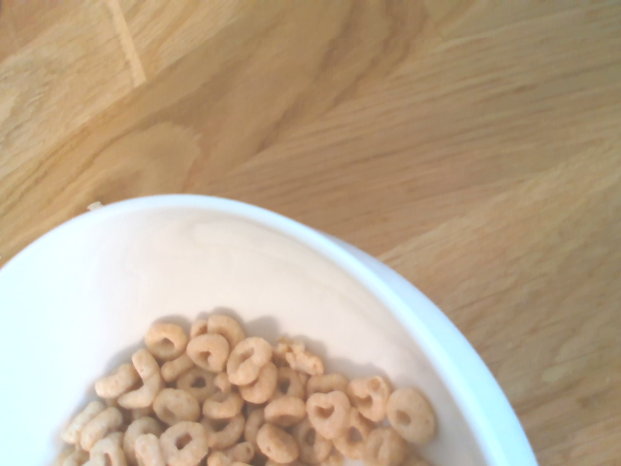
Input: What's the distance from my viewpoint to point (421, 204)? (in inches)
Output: 7.0
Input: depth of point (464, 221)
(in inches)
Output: 6.7
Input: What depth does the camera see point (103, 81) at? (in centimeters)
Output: 22.8
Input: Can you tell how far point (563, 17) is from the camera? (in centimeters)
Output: 17.1
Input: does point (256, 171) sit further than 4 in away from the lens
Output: yes
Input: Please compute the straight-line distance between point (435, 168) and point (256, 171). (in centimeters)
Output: 6.0
